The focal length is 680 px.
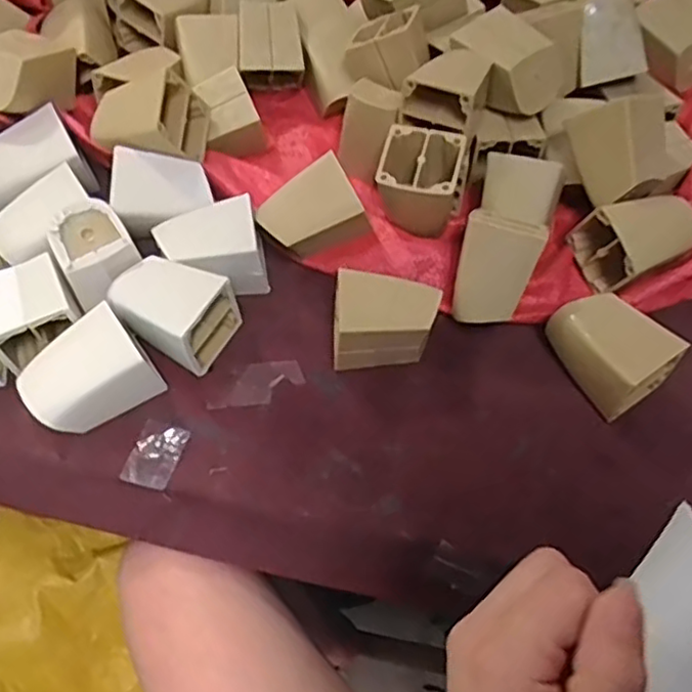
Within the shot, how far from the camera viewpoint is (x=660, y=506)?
0.45 metres

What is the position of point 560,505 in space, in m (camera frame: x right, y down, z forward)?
(0.143, 0.106, 0.456)

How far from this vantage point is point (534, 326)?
50.8 centimetres

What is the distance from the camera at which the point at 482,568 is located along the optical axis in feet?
1.43

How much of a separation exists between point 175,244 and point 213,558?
22.6cm

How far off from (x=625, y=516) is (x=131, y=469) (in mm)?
329

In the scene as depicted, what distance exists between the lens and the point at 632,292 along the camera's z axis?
0.51 m

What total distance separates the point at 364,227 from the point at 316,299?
0.219 ft

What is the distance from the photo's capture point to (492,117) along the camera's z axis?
0.55 meters

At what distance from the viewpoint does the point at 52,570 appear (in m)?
0.94

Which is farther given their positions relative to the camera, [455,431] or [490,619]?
[455,431]

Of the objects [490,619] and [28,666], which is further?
[28,666]

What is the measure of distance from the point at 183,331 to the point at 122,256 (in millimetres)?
77

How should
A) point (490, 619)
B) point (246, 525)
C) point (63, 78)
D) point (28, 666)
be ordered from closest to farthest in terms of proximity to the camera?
point (490, 619)
point (246, 525)
point (63, 78)
point (28, 666)

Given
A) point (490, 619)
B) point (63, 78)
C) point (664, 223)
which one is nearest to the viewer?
point (490, 619)

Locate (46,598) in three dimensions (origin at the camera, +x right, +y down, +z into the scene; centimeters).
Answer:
(-40.5, 34.1, 92.5)

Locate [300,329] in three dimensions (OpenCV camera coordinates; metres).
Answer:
(-0.035, -0.013, 0.525)

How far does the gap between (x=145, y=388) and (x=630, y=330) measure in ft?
1.07

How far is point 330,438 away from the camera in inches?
18.73

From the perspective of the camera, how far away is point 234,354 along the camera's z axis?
1.681 feet

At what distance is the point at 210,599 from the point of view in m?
0.47

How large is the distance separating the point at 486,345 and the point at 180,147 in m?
0.28

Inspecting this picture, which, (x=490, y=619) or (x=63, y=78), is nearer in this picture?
(x=490, y=619)
